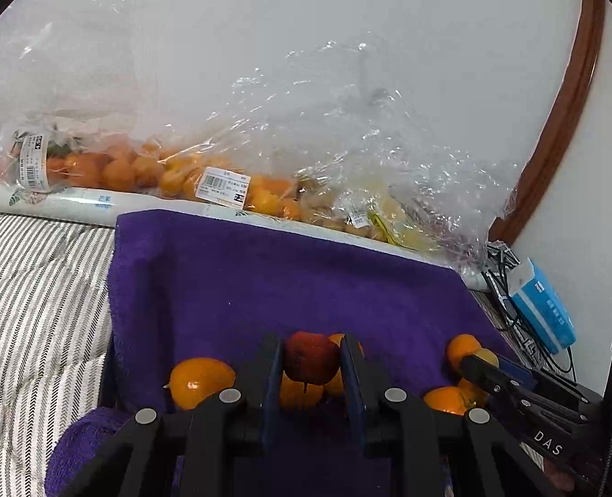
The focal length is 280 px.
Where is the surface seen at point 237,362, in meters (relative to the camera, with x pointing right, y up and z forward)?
(-0.042, -0.069, 0.158)

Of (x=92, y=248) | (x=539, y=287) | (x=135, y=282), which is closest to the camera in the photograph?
(x=135, y=282)

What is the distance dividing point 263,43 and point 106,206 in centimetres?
23.3

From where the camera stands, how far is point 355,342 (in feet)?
0.367

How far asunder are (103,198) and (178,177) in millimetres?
95

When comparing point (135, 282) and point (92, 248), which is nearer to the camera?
point (135, 282)

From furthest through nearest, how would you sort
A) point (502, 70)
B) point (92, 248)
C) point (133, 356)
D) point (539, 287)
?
point (502, 70), point (539, 287), point (92, 248), point (133, 356)

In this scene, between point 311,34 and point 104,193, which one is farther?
point 311,34

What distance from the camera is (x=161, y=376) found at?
0.121 m

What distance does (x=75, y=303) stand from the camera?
143mm

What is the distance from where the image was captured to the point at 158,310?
0.150 meters

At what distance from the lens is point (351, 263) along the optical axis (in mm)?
260

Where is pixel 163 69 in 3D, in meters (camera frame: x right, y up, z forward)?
(-0.154, 0.199, 0.230)

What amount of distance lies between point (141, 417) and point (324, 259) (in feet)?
0.668

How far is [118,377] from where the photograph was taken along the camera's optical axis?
10.0 centimetres

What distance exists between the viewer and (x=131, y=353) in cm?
11.2

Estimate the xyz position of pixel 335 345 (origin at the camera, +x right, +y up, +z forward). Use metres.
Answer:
(0.013, -0.042, 0.116)

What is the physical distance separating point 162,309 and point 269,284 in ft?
0.296

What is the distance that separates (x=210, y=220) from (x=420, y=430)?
19.8cm

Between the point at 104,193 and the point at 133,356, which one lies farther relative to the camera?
the point at 104,193

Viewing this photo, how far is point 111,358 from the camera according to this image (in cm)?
10.2

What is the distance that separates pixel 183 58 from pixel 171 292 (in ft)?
0.817

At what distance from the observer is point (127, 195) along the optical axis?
0.206 metres
